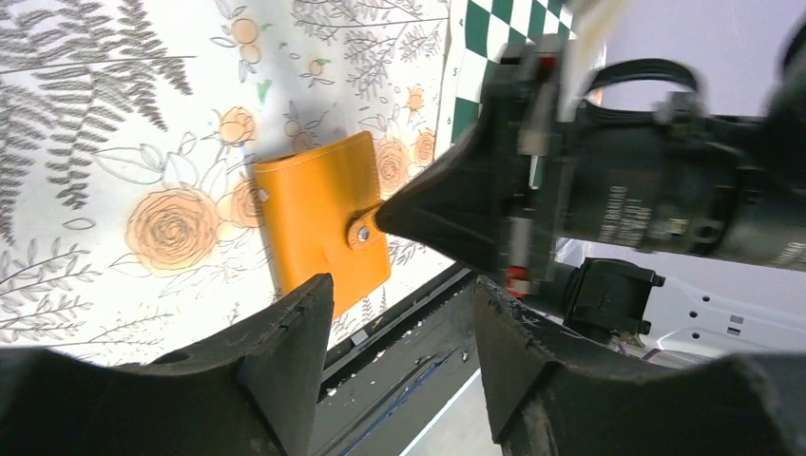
Please say if the chequered board at (x=502, y=21) is on the left or right of the tool.
A) left
B) right

B

How far does the arm still need to advance before the fingertips are even with the chequered board at (x=502, y=21)?
A) 45.6 centimetres
B) 29.2 centimetres

B

